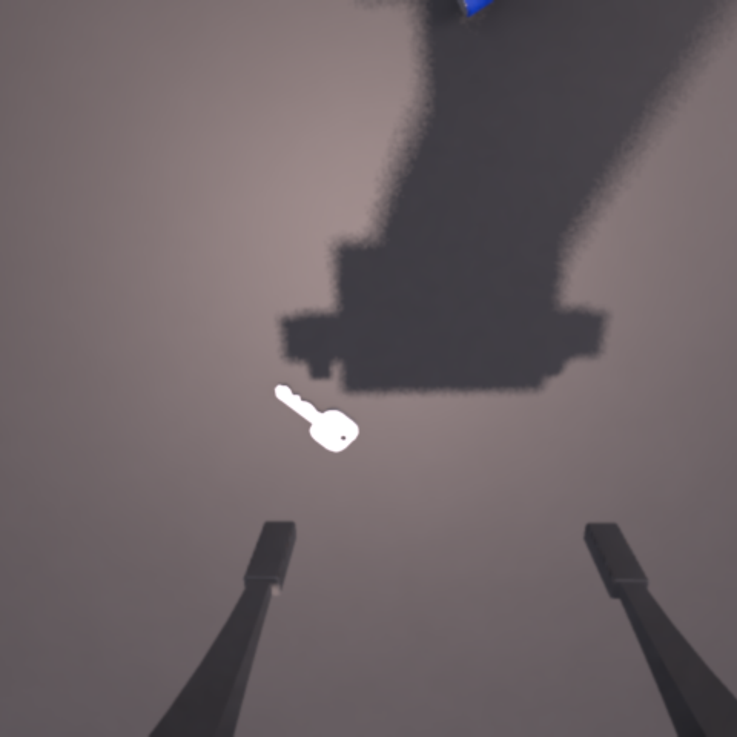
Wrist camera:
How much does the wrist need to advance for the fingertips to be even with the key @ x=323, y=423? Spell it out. nine centimetres
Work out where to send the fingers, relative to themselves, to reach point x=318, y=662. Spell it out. left by seven centimetres, down by twenty centimetres and forward by eleven centimetres
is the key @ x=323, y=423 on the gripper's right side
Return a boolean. false
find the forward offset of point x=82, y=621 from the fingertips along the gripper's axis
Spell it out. ten centimetres
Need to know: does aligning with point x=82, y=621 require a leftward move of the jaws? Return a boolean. true
